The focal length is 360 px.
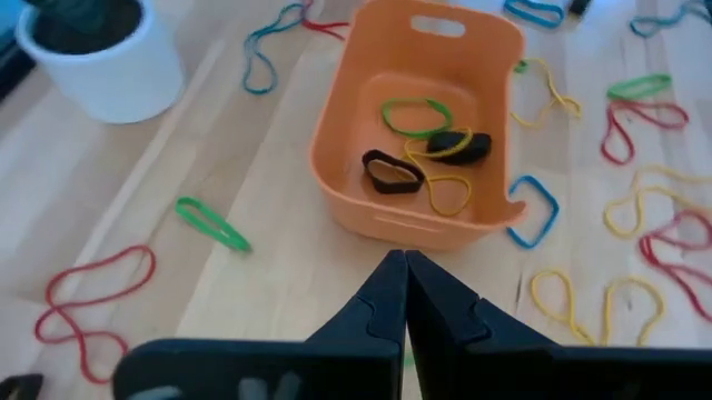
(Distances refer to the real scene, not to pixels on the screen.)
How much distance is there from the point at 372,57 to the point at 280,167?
13.7 cm

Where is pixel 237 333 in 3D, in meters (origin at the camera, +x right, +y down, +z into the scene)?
(-0.086, 0.091, 0.252)

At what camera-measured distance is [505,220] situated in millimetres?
227

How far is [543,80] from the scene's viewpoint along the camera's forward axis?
0.383 m

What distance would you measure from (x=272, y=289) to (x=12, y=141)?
0.266 meters

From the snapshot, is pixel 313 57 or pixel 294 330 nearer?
pixel 294 330

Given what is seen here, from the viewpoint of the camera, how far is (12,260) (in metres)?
0.264

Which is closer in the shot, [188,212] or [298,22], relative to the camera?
[188,212]

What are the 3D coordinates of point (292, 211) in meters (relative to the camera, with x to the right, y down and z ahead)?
(-0.055, 0.006, 0.297)

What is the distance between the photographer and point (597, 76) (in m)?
0.392

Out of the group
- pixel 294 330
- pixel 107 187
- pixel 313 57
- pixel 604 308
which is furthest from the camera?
pixel 313 57

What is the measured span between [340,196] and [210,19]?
0.307 meters

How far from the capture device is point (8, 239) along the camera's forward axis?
27.2cm

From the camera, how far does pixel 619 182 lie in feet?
1.081

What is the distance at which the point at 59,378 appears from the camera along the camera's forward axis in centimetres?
23.3

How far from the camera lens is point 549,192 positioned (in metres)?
0.315

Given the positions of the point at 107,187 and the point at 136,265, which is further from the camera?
the point at 107,187

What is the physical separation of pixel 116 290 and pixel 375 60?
0.962ft

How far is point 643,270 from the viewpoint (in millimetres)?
292

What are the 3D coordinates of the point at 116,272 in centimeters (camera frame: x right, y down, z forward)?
(-18.1, 5.1, 26.6)

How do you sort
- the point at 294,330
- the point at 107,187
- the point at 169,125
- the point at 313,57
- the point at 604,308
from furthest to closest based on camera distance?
the point at 313,57 > the point at 169,125 > the point at 107,187 > the point at 604,308 > the point at 294,330

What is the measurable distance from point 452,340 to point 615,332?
282 mm

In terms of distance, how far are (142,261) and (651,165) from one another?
1.497ft
